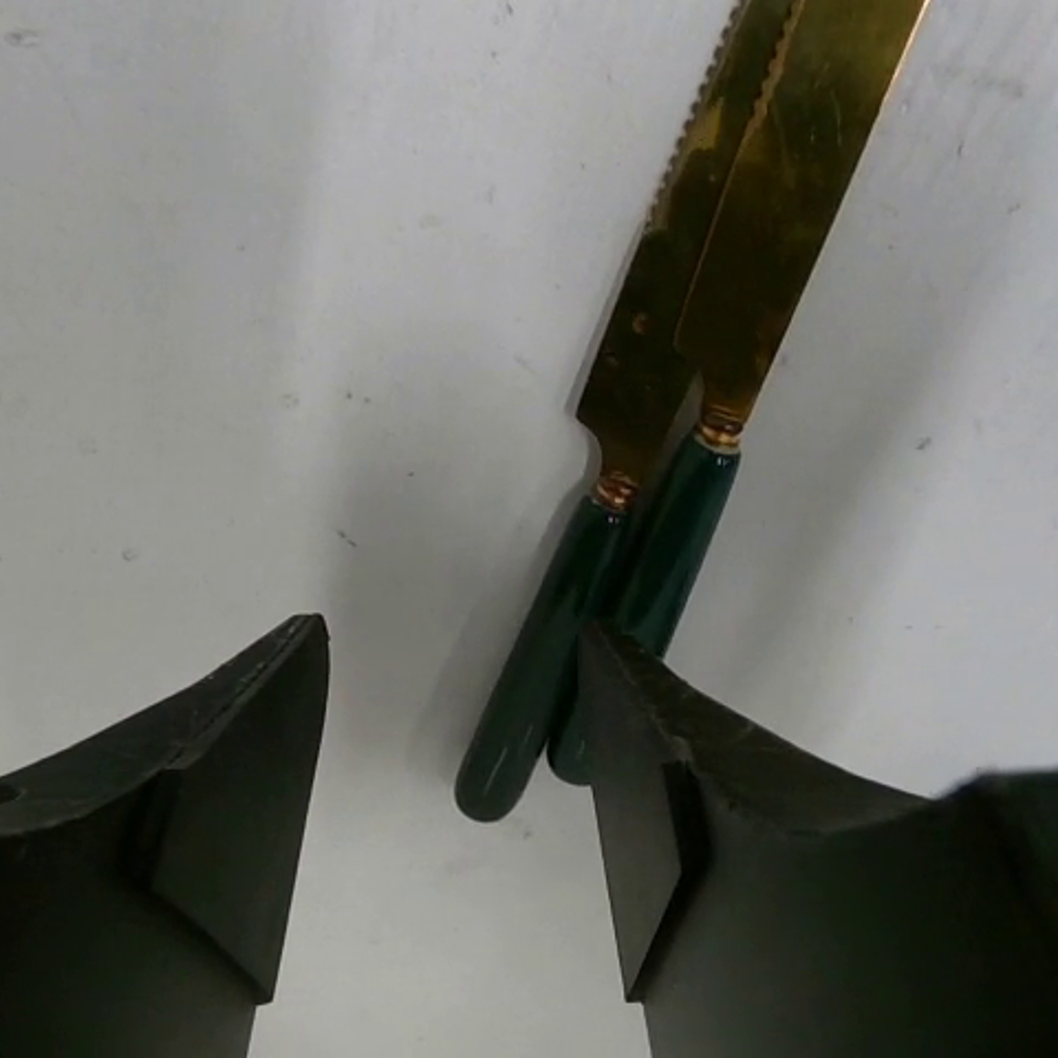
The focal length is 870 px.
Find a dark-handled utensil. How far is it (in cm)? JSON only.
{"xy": [838, 56], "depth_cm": 11.1}
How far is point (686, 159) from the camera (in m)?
0.120
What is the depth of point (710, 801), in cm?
7.0
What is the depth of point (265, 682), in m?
0.111
